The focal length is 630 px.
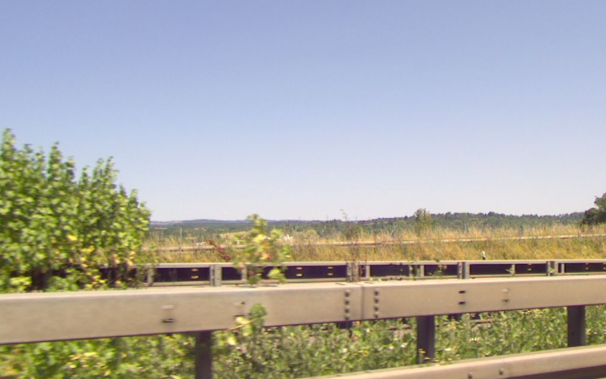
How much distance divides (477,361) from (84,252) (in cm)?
297

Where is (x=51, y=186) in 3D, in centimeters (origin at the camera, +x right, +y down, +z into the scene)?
(-179, -1, 467)

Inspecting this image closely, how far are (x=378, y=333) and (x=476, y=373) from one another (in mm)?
890

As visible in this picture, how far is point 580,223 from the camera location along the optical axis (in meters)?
40.6

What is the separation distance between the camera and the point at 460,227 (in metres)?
33.8

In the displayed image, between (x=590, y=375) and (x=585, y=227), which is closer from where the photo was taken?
(x=590, y=375)

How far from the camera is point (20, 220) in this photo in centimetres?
447

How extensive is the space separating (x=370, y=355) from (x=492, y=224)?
110ft

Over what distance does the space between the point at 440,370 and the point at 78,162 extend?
304 cm

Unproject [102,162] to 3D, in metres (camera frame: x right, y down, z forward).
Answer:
(-1.53, -0.19, 4.99)

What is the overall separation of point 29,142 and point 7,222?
544 millimetres

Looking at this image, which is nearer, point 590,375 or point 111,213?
point 590,375

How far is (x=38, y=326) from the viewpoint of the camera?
8.43 ft

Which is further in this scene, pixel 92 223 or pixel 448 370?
pixel 92 223

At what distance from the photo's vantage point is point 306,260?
5946mm

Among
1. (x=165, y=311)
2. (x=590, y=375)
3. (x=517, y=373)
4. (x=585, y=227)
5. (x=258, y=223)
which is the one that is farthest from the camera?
(x=585, y=227)

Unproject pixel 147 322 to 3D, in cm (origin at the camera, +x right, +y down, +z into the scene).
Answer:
(-66, 55, 275)

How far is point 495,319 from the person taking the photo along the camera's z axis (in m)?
5.09

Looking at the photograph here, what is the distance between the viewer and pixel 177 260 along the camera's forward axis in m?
5.27

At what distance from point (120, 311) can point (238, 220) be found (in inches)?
27.3

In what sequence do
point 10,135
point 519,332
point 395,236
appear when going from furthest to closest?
point 395,236
point 10,135
point 519,332

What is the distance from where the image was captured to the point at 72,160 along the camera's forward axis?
4.84 metres

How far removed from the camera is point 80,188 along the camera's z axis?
4.80m
